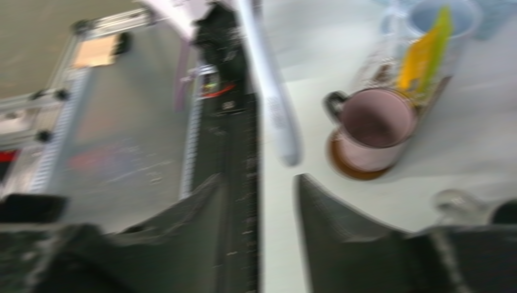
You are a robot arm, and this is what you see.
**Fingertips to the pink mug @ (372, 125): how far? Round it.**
~29 cm

